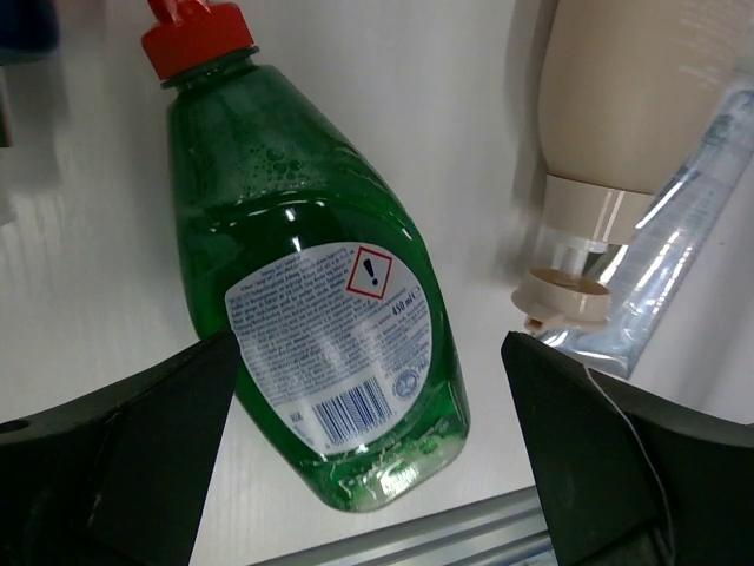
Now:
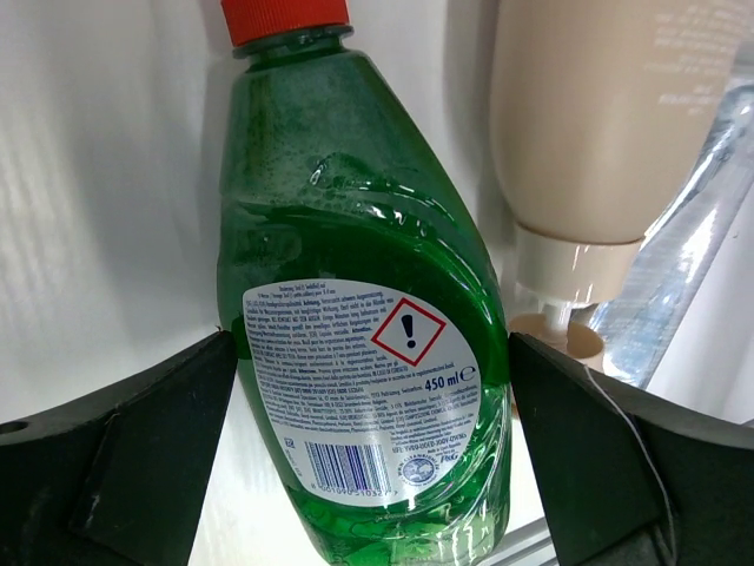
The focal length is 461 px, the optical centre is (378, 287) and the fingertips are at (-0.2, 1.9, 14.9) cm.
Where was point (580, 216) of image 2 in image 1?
[605, 161]
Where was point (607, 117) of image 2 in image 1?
[638, 77]
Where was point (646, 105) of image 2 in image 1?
[669, 70]
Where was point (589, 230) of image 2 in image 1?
[610, 177]
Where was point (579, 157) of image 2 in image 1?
[610, 109]
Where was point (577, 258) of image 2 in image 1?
[599, 200]
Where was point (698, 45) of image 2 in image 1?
[711, 31]
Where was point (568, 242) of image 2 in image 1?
[591, 184]
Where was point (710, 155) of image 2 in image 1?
[711, 143]
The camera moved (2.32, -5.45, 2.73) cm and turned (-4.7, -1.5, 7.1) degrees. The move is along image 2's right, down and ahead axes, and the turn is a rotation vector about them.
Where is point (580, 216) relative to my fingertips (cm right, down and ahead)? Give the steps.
Match in image 1: (605, 161)
Lens distortion: small
Corrected for the turn = (605, 161) rotated by (4.7, 1.5, -7.1) degrees = (607, 88)
Parallax in y = 88 - 216 = -128 px
Pixels from centre = 88 - 287 = -199 px
Depth = (focal length · move down - pixels from centre · move ahead) / parallax = (461 · (-5.45) - (-199) · 2.73) / (-128) = (-2512.45 - (-543.27)) / (-128) = -1969.18 / (-128) = 15.4 cm
Right of the camera = (x - centre x) · depth / focal length = (580 - 378) · 15.4 / 461 = 6.7 cm
Down from the camera = (y - centre y) · depth / focal length = (216 - 287) · 15.4 / 461 = -2.4 cm
From the fingertips = (right, down, depth) - fingertips = (6.7, -2.4, 15.4) - (-0.2, 1.9, 14.9) = (6.9, -4.3, 0.5) cm
Between the fingers? no
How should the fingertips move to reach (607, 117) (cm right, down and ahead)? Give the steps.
Match in image 1: (638, 77)
Lens distortion: small
Corrected for the turn = (638, 77) rotated by (4.7, 1.5, -7.1) degrees = (634, -8)
Parallax in y = -8 - 117 = -125 px
Pixels from centre = -8 - 287 = -295 px
Depth = (focal length · move down - pixels from centre · move ahead) / parallax = (461 · (-5.45) - (-295) · 2.73) / (-125) = (-2512.45 - (-805.35)) / (-125) = -1707.1 / (-125) = 13.7 cm
Right of the camera = (x - centre x) · depth / focal length = (607 - 378) · 13.7 / 461 = 6.8 cm
Down from the camera = (y - centre y) · depth / focal length = (117 - 287) · 13.7 / 461 = -5.1 cm
From the fingertips = (right, down, depth) - fingertips = (6.8, -5.1, 13.7) - (-0.2, 1.9, 14.9) = (7.0, -7.0, -1.2) cm
Between the fingers? no
